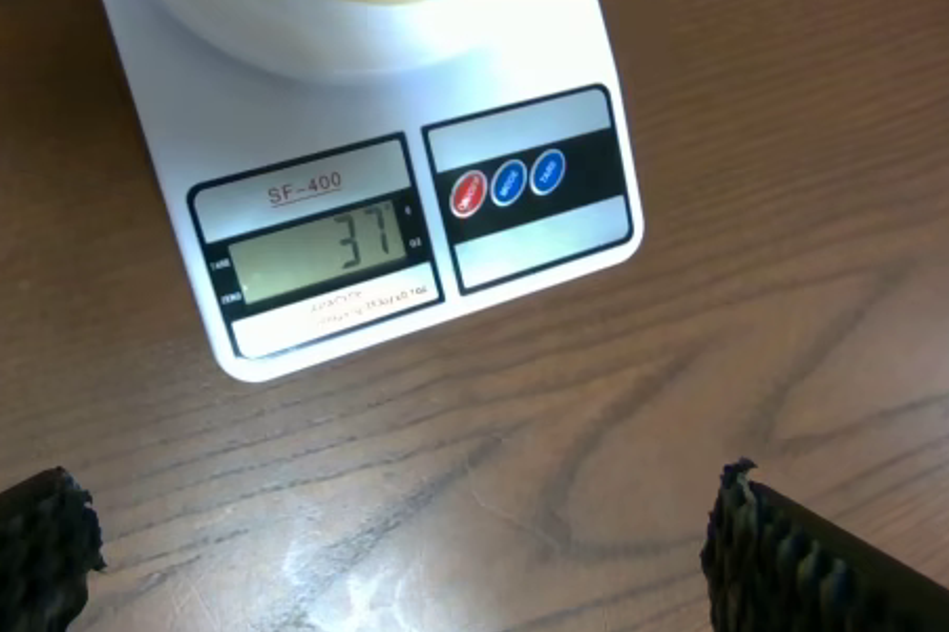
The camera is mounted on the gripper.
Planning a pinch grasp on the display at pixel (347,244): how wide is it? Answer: 18 mm
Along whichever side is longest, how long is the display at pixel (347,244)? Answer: 50 mm
